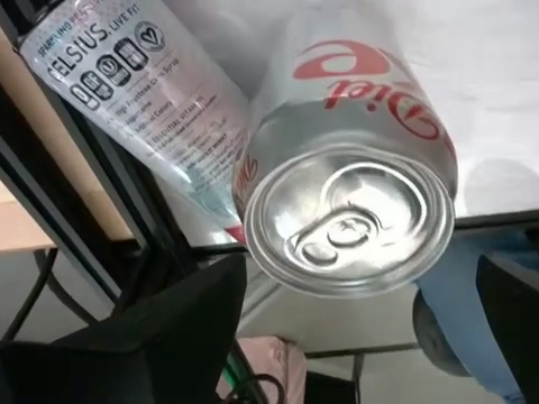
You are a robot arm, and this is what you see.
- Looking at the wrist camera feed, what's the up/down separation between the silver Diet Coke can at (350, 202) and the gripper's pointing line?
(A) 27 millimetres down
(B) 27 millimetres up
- (B) 27 millimetres up
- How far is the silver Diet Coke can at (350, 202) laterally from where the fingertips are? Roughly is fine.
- 4 millimetres to the left
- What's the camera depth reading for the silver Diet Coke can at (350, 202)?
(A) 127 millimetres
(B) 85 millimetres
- (B) 85 millimetres
